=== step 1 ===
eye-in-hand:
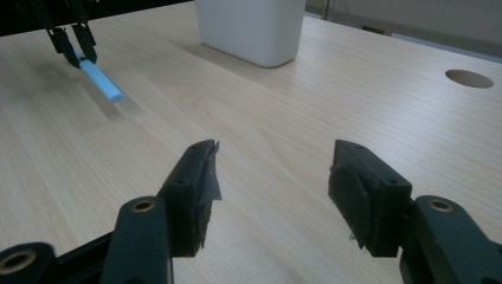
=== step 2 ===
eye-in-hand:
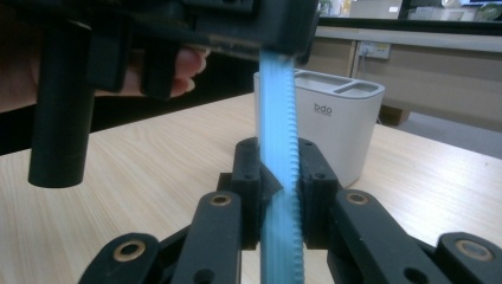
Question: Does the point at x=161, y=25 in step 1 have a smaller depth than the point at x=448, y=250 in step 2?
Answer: no

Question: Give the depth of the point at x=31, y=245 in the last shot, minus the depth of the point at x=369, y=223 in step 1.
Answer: 15.0 centimeters

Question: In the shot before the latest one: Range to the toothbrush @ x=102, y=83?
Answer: 24.5 centimeters

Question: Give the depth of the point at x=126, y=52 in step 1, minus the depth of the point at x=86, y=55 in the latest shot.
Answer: 20.8 centimeters

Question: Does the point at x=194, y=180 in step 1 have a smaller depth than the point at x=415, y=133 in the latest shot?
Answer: yes

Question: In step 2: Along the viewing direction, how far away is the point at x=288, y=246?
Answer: 7.9 centimeters

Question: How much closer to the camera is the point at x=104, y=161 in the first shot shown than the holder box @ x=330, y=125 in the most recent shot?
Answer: 6.9 centimeters

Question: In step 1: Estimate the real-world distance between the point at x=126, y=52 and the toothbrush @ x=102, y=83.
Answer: 12.3 centimeters

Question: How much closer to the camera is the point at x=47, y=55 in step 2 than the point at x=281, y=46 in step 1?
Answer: 17.4 centimeters

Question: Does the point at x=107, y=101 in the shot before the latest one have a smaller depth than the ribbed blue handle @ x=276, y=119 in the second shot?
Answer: no

